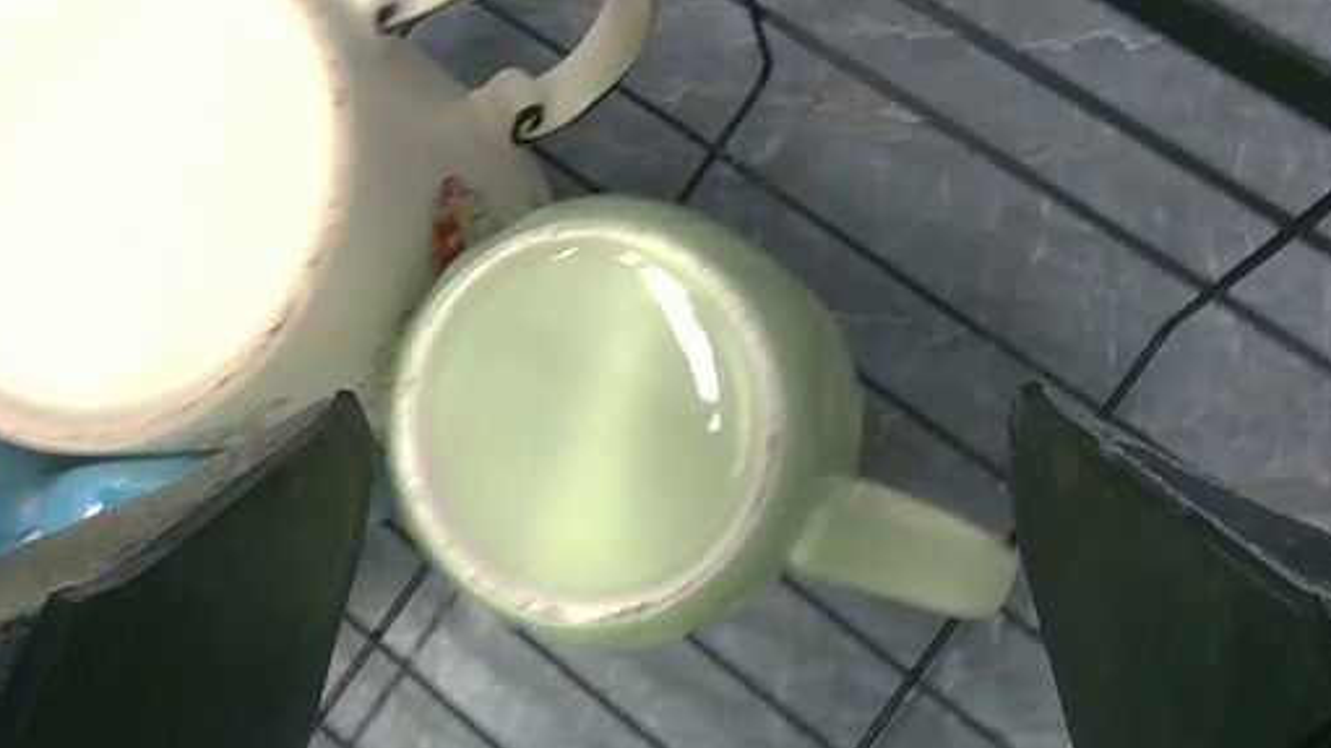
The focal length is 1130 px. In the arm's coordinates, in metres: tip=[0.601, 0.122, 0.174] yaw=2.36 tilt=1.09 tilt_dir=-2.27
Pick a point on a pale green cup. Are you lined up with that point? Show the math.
Pale green cup: at (623, 420)
Spot straight below the gripper: (730, 440)
Error right in the image: about -0.019 m
Error up in the image: about 0.004 m
Image right, in the arm's axes = (cos(yaw), sin(yaw)) = (cos(2.36), sin(2.36)) = (-0.710, 0.704)
Image up, in the arm's axes = (-sin(yaw), cos(yaw)) = (-0.704, -0.710)
Move = error right * image right + error up * image up = -0.019 * (-0.710, 0.704) + 0.004 * (-0.704, -0.710) = (0.011, -0.016) m
Goal = tip + move = (0.601, 0.122) + (0.011, -0.016) = (0.612, 0.106) m
Distance to move = sqrt(0.011^2 + (-0.016)^2) = 0.019 m
Lined up (within 0.02 m)? 0.019 < 0.02, so yes
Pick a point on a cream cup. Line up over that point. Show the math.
Cream cup: at (121, 173)
Spot straight below the gripper: (730, 440)
Error right in the image: about -0.105 m
Error up in the image: about 0.046 m
Image right, in the arm's axes = (cos(yaw), sin(yaw)) = (cos(2.36), sin(2.36)) = (-0.710, 0.704)
Image up, in the arm's axes = (-sin(yaw), cos(yaw)) = (-0.704, -0.710)
Move = error right * image right + error up * image up = -0.105 * (-0.710, 0.704) + 0.046 * (-0.704, -0.710) = (0.042, -0.107) m
Goal = tip + move = (0.601, 0.122) + (0.042, -0.107) = (0.643, 0.015) m
Distance to move = sqrt(0.042^2 + (-0.107)^2) = 0.115 m
Lined up before the move (within 0.02 m)? 0.115 >= 0.02, so no
